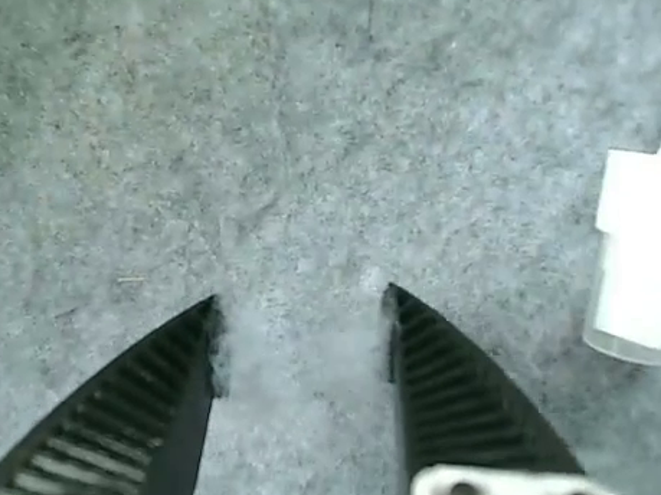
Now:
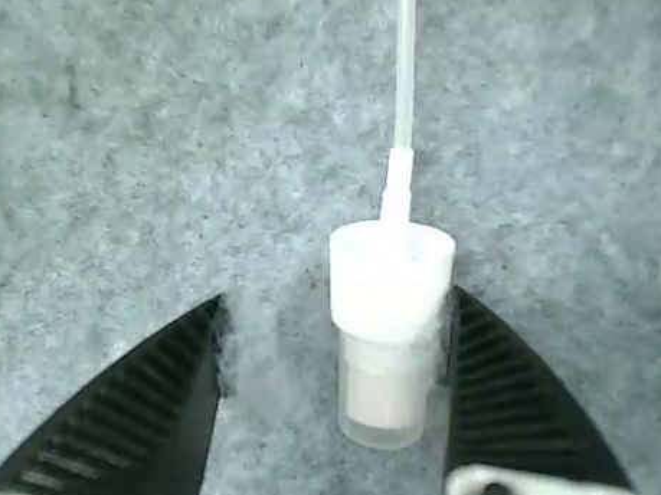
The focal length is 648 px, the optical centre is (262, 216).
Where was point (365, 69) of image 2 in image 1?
[656, 11]
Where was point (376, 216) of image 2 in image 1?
[652, 151]
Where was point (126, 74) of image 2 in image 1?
[421, 8]
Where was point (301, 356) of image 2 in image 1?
[554, 291]
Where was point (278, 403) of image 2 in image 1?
[523, 339]
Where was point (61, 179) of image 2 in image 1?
[342, 105]
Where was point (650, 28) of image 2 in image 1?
out of view
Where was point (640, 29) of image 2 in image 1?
out of view
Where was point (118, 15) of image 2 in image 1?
out of view
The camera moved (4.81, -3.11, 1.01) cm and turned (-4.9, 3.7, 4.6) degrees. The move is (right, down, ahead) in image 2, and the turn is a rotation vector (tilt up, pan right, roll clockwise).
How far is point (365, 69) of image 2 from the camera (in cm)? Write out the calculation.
Same point in image 1: (656, 11)
Lens distortion: small
With the camera's turn undone = (656, 11) rotated by (4.9, -3.7, -4.6) degrees = (593, -73)
Disparity in x = 593 - 365 = 228 px
Pixels from centre = 593 - 262 = 331 px
Depth = (focal length · move right - pixels from centre · move ahead) / disparity = (648 · 4.81 - 331 · 1.01) / 228 = (3116.88 - 334.31) / 228 = 2782.57 / 228 = 12.2 cm
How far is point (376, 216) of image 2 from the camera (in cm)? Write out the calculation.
Same point in image 1: (652, 151)
Lens distortion: small
With the camera's turn undone = (652, 151) rotated by (4.9, -3.7, -4.6) degrees = (594, 69)
Disparity in x = 594 - 376 = 218 px
Pixels from centre = 594 - 262 = 332 px
Depth = (focal length · move right - pixels from centre · move ahead) / disparity = (648 · 4.81 - 332 · 1.01) / 218 = (3116.88 - 335.32) / 218 = 2781.56 / 218 = 12.8 cm
